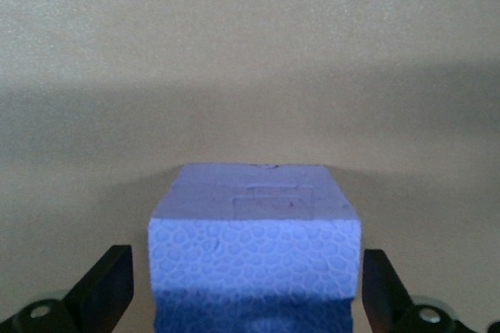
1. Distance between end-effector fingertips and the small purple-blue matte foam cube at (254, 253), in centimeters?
6.3
